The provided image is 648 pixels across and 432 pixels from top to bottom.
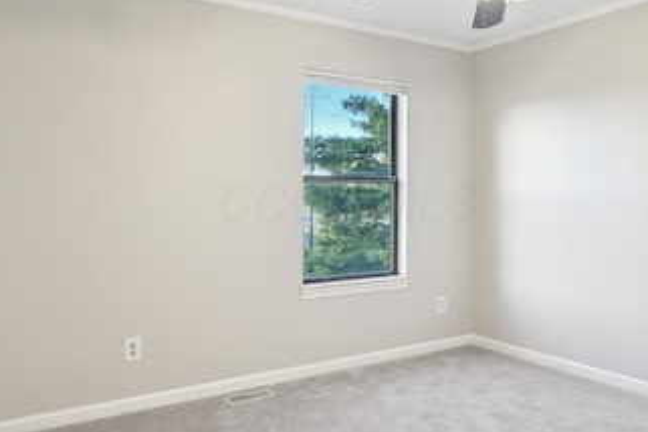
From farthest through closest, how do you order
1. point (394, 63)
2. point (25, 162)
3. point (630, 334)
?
point (394, 63) → point (630, 334) → point (25, 162)

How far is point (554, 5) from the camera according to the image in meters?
3.50

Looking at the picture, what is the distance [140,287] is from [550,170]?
275 centimetres

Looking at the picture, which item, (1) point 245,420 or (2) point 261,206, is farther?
(2) point 261,206

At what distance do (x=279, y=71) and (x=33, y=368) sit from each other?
2152mm

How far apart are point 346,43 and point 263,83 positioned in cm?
72

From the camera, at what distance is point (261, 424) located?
9.91 feet

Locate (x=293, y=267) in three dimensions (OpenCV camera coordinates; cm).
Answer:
(-19, 33, 374)

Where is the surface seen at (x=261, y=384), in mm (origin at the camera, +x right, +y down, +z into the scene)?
(-377, 1034, 3601)

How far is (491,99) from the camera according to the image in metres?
4.35

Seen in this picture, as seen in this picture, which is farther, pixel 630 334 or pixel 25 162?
pixel 630 334

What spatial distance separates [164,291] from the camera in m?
3.31

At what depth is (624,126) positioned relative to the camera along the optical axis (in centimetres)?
345

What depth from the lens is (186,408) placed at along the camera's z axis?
128 inches

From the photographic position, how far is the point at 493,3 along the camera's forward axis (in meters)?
2.32

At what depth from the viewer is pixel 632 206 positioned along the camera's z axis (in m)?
3.43

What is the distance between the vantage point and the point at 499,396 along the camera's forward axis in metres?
3.39

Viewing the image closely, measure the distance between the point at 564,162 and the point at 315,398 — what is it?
2233 mm

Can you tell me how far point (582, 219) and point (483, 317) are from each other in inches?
46.0

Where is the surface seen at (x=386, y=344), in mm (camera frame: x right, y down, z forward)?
(457, 918, 4159)

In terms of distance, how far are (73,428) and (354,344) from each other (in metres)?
1.80

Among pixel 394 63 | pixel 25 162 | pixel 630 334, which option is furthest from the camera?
pixel 394 63
